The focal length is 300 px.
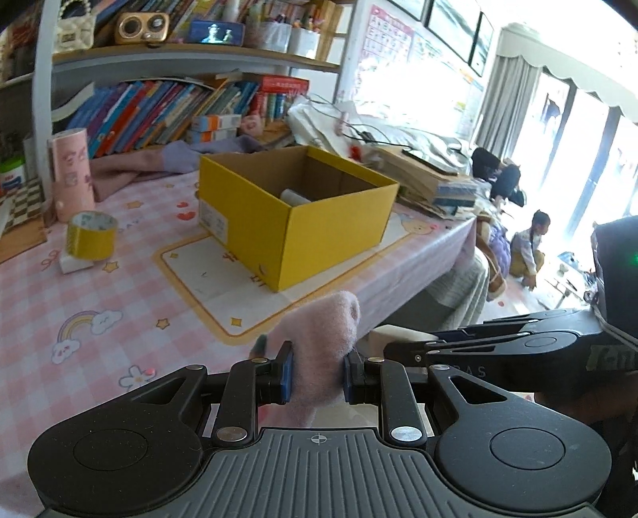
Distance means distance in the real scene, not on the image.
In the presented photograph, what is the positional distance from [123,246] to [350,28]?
0.996 metres

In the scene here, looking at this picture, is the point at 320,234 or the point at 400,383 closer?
the point at 400,383

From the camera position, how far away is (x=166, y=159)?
587mm

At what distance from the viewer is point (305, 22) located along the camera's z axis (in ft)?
2.228

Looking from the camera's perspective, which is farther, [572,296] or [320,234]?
[572,296]

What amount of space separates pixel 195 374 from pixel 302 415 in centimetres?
5.6

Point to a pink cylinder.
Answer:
(72, 173)

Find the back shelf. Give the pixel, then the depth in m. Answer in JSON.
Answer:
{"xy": [160, 108], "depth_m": 0.623}

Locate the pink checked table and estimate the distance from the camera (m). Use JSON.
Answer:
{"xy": [120, 287], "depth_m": 0.317}

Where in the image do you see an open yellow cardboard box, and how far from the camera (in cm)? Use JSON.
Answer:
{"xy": [295, 211], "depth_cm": 30.9}

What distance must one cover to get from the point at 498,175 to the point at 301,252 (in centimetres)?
278.2

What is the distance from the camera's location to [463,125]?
2.660m

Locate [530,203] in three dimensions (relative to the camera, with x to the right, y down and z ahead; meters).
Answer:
(2.671, -0.904, 3.018)

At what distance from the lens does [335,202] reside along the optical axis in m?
0.351

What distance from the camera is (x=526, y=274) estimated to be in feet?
6.456

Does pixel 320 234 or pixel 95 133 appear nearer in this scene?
pixel 320 234

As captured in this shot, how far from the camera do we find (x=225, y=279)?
374mm

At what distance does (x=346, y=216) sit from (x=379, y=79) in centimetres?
155.8

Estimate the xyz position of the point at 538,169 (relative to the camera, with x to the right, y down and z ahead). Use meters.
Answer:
(2.772, -1.341, 2.866)

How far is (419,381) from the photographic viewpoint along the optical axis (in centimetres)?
9.3

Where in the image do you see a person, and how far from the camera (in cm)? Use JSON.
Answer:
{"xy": [528, 247], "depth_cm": 194.6}

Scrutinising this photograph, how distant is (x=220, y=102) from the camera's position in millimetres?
745
